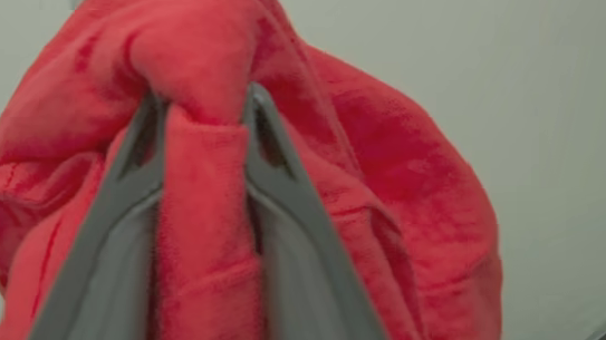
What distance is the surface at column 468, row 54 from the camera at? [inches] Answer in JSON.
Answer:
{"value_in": 28.3}
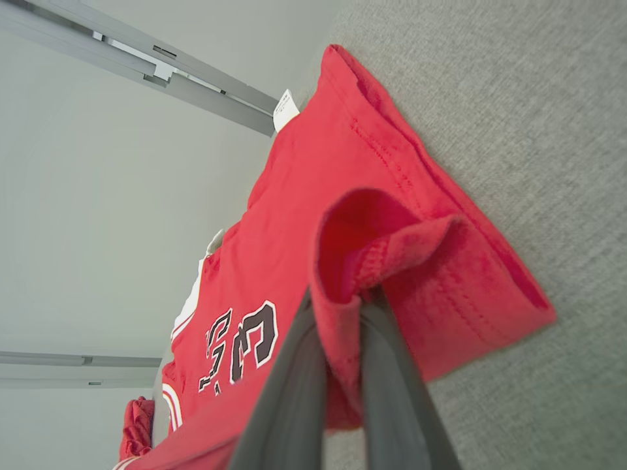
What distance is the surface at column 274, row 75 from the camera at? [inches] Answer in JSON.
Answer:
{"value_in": 23.3}
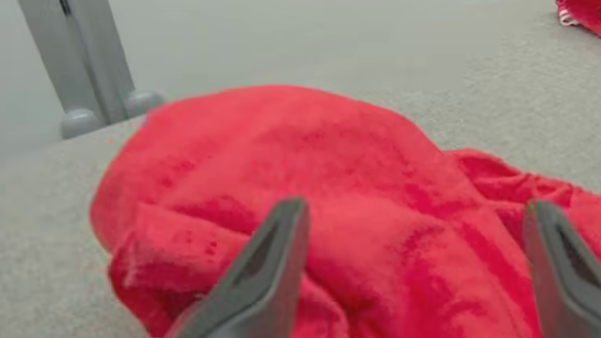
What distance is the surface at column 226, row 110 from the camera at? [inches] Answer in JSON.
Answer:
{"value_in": 7.2}
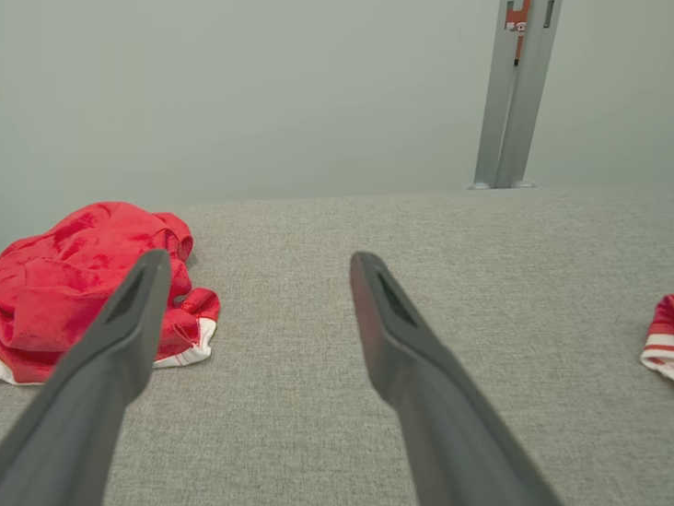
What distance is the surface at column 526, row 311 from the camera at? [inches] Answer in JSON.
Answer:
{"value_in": 11.7}
